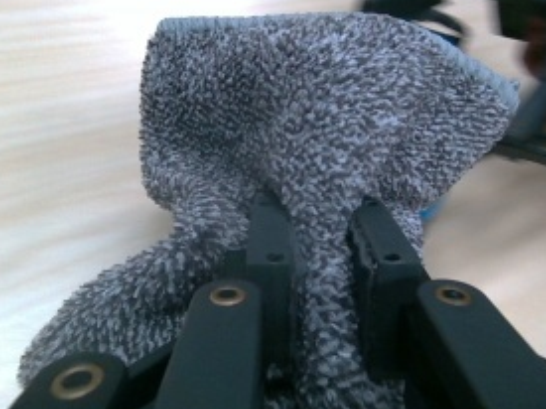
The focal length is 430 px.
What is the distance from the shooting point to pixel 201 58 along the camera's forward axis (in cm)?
10.8

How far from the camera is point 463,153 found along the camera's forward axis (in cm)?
11.0

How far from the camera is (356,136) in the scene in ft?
0.304

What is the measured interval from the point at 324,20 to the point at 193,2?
18.9 centimetres

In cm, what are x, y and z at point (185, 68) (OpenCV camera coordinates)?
(-2.3, -3.5, 11.1)

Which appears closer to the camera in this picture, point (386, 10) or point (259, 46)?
point (259, 46)

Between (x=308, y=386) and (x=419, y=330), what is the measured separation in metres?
0.023

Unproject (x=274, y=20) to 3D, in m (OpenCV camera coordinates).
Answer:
(0.000, -0.043, 0.101)

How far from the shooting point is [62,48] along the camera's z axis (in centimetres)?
21.9

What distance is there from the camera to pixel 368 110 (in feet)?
0.306

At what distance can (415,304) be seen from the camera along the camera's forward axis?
0.070m

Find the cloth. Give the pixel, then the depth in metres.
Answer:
[318,149], 0.092 metres

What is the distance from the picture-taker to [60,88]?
20.7cm

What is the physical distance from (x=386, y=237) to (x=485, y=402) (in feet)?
0.117

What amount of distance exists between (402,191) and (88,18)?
20.9cm

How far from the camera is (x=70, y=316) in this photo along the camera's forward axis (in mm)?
90

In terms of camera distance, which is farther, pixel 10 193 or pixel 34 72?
pixel 34 72

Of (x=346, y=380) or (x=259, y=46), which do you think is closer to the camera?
(x=346, y=380)
